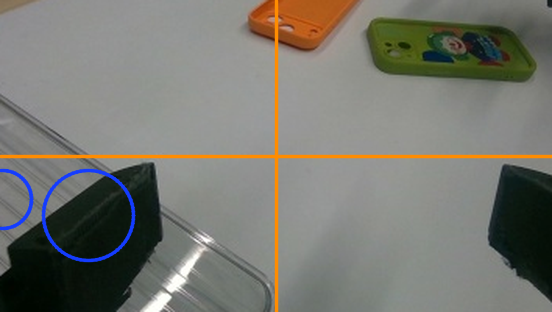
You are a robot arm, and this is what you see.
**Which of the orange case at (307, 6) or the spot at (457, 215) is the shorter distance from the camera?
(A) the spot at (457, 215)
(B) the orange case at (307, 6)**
A

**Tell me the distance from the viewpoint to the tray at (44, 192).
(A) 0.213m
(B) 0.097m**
A

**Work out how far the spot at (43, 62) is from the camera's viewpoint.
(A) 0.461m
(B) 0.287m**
B

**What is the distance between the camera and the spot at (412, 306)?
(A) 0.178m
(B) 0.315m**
A

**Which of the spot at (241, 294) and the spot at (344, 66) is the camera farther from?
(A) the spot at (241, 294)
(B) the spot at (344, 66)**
B

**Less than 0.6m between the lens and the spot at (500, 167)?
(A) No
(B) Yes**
B

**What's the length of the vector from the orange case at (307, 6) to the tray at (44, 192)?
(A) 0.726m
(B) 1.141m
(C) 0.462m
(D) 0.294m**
D

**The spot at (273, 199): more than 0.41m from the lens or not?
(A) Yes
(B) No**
B

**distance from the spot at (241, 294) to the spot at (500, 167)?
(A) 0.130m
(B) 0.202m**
B

